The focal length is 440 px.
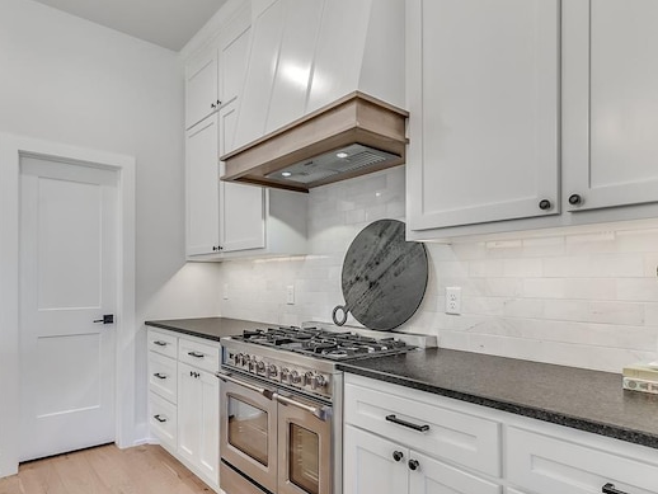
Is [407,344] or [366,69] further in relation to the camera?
[407,344]

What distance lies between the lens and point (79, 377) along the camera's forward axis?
10.4ft

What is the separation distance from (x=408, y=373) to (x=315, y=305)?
133 centimetres

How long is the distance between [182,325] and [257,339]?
3.49 ft

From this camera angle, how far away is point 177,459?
2972 millimetres

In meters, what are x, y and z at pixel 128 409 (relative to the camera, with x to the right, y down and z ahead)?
(-1.52, 1.23, 3.27)

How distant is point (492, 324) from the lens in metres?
1.93

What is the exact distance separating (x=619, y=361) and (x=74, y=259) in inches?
131

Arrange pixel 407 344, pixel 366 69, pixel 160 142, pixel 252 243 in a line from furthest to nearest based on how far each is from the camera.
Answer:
pixel 160 142 → pixel 252 243 → pixel 407 344 → pixel 366 69

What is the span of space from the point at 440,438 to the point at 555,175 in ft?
2.97

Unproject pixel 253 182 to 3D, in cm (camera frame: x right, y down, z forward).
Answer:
(-45, -39, 262)

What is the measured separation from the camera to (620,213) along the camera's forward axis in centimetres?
131

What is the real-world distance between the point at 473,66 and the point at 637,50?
0.51 m

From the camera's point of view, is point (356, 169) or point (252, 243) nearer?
point (356, 169)

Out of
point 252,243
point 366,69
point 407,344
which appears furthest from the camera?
point 252,243

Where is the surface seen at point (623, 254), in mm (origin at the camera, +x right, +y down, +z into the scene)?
(1024, 27, 1579)

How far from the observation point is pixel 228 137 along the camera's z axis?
3068 millimetres

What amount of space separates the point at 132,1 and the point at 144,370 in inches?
105

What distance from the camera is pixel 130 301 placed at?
3324mm

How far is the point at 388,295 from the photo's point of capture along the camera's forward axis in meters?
2.30

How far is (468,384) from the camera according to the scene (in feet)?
4.58

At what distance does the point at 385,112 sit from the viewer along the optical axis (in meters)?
1.84
